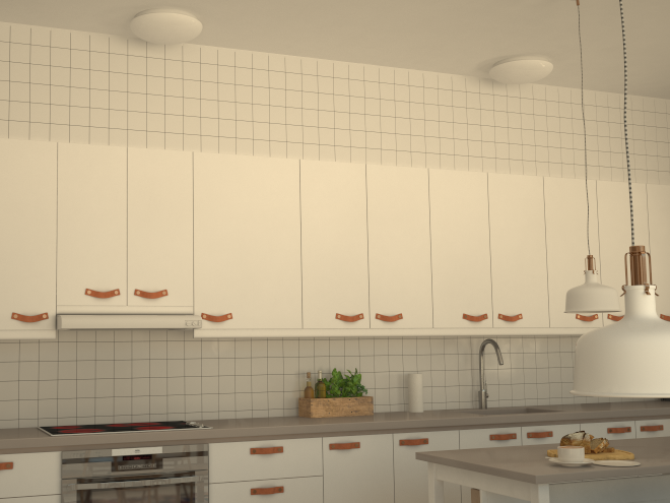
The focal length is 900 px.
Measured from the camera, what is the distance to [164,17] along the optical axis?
416 centimetres

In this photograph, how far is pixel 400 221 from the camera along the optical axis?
201 inches

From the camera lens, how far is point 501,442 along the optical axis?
4.96 metres

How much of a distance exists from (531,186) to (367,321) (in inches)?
54.5

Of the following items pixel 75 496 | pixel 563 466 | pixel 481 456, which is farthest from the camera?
pixel 75 496

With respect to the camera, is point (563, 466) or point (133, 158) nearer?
point (563, 466)

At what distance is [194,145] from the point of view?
4622 millimetres

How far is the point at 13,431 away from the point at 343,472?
1634 millimetres

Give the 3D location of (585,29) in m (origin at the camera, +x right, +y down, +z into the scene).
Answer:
(1.27, -1.12, 4.70)

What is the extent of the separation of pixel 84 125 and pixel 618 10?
8.69 ft

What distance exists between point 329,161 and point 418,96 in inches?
28.1

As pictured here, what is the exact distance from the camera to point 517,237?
5433 mm

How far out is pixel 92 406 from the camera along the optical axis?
457 centimetres

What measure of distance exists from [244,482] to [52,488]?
909 mm

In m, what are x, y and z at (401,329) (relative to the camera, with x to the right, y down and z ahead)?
(0.37, 0.43, 5.03)

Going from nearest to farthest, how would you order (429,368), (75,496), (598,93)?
1. (75,496)
2. (429,368)
3. (598,93)

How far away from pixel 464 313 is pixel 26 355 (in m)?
2.43

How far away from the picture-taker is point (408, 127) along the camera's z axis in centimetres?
520

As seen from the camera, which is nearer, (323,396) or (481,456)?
(481,456)

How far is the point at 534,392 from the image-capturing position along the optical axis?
227 inches

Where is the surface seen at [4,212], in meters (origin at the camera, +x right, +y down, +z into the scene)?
(-1.56, -0.18, 4.17)

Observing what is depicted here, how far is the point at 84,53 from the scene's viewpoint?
4426 millimetres

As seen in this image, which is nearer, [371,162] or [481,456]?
[481,456]
